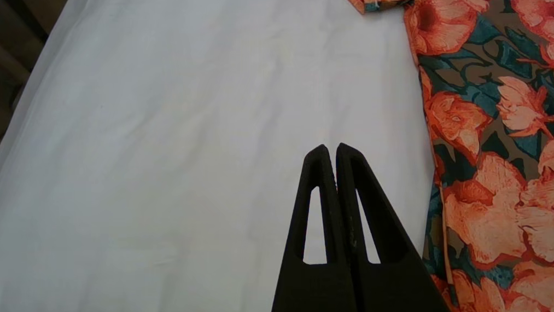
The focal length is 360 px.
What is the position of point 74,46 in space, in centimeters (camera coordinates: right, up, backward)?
(-24.4, 13.1, -45.3)

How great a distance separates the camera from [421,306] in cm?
7.0

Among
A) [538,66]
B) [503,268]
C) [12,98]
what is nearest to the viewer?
[503,268]

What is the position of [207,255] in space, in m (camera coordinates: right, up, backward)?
(-0.059, -0.085, -0.305)

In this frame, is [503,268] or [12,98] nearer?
[503,268]

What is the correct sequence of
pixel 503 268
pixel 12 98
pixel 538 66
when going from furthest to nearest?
pixel 12 98, pixel 538 66, pixel 503 268

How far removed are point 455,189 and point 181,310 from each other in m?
0.244

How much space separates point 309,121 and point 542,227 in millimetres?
219

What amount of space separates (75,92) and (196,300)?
0.274 m

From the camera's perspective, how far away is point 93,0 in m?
0.496

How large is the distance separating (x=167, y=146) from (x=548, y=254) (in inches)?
13.54

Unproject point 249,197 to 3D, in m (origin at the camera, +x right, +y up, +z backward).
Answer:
(-0.024, -0.038, -0.323)

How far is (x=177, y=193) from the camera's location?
0.335 m

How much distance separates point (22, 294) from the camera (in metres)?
0.316

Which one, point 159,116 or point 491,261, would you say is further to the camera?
point 159,116

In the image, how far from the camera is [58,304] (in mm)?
307

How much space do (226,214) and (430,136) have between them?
194 mm

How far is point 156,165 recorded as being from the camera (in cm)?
35.4

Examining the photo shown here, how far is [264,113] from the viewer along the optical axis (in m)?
0.367

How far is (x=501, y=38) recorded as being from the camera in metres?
0.368

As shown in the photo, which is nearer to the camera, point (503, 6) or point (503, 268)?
point (503, 268)

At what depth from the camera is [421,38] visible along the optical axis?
1.246 ft

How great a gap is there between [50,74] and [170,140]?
18.8 centimetres
